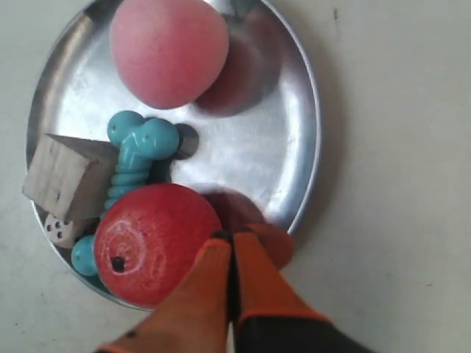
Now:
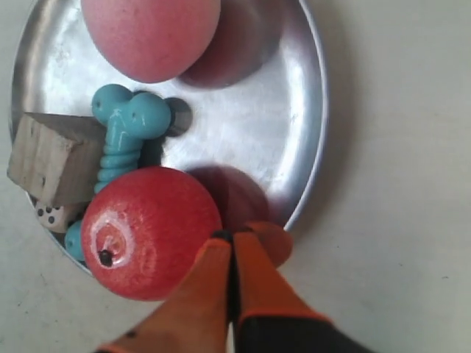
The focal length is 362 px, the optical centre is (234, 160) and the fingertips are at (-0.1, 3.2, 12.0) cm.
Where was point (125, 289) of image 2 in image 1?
[135, 294]
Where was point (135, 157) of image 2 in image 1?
[144, 176]
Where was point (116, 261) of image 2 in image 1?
[128, 267]
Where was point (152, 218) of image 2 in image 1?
[164, 226]
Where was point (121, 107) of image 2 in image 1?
[134, 130]
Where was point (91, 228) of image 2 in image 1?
[106, 236]
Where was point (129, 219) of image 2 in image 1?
[143, 227]
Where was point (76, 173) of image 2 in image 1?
[89, 189]
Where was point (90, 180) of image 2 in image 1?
[100, 197]
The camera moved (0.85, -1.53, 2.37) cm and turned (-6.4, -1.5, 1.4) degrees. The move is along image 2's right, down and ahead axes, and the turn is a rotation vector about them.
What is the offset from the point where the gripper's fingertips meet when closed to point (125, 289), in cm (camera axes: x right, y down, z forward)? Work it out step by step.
Same point in image 1: (135, 294)
Lens distortion: small
Corrected for the turn = (135, 294) rotated by (6.4, 1.5, -1.4) degrees = (151, 251)
Shift in y = 251 - 289 = -38 px
Pixels from centre = 251 - 160 = 91 px
Depth = (focal length * move down - pixels from centre * move ahead) / shift = (362 * (-1.53) - 91 * 2.37) / (-38) = (-553.86 - 215.67) / (-38) = -769.53 / (-38) = 20.3 cm
Right of the camera = (x - centre x) * depth / focal length = (125 - 234) * 20.3 / 362 = -6.1 cm
Down from the camera = (y - centre y) * depth / focal length = (289 - 160) * 20.3 / 362 = 7.2 cm
From the fingertips = (right, down, depth) - fingertips = (-6.1, 7.2, 20.3) - (-0.1, 3.2, 12.0) = (-6.0, 4.0, 8.3) cm
Would the fingertips close on that exact spot? no
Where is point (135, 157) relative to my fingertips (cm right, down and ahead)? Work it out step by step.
Same point in image 1: (144, 176)
Lens distortion: small
Corrected for the turn = (144, 176) rotated by (6.4, 1.5, -1.4) degrees = (154, 138)
Shift in x = 154 - 135 = 19 px
Pixels from centre = 154 - 234 = -80 px
Depth = (focal length * move right - pixels from centre * move ahead) / shift = (362 * 0.85 - (-80) * 2.37) / 19 = (307.7 - (-189.6)) / 19 = 497.3 / 19 = 26.2 cm
Right of the camera = (x - centre x) * depth / focal length = (135 - 234) * 26.2 / 362 = -7.2 cm
Down from the camera = (y - centre y) * depth / focal length = (157 - 160) * 26.2 / 362 = -0.2 cm
From the fingertips = (right, down, depth) - fingertips = (-7.2, -0.2, 26.2) - (-0.1, 3.2, 12.0) = (-7.1, -3.4, 14.2) cm
Would the fingertips close on that exact spot? no
